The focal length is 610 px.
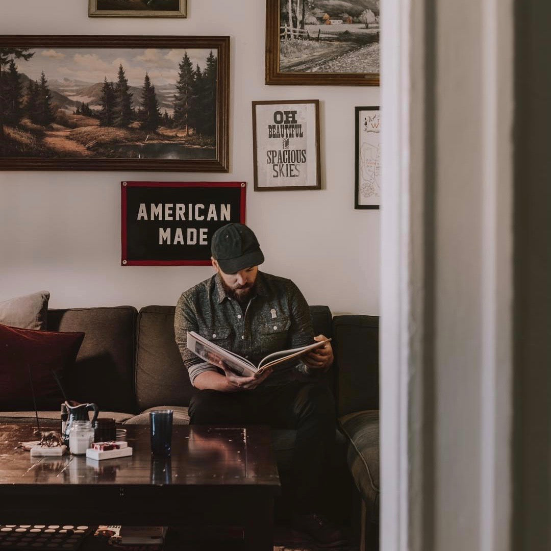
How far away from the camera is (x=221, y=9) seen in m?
3.13

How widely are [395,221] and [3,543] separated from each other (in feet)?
5.37

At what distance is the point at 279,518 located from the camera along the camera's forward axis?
2.26 metres

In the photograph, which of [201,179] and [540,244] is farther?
[201,179]

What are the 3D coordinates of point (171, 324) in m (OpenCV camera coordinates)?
(-0.47, 0.22, 2.79)

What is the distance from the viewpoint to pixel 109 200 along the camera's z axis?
10.3ft

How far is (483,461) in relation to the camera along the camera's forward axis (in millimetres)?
307

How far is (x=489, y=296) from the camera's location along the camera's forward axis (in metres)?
0.30

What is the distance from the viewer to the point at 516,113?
1.00 feet

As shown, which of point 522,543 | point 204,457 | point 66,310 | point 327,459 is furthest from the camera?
point 66,310

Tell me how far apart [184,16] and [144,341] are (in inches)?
65.0

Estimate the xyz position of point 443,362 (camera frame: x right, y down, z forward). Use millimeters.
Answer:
(84, 44, 308)

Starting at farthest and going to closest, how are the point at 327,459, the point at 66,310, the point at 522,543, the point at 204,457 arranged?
the point at 66,310, the point at 327,459, the point at 204,457, the point at 522,543

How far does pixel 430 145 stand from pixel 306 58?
2996mm

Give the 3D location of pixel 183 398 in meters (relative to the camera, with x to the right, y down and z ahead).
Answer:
(-0.40, 0.54, 2.69)

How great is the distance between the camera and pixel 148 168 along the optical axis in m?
3.12

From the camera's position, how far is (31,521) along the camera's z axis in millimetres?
1425

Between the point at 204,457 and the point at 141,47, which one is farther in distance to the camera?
the point at 141,47

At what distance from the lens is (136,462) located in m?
1.61

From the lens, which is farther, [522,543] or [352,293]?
[352,293]

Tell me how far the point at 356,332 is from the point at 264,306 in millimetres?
469

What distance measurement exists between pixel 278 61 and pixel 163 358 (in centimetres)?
158

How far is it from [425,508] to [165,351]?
251 centimetres
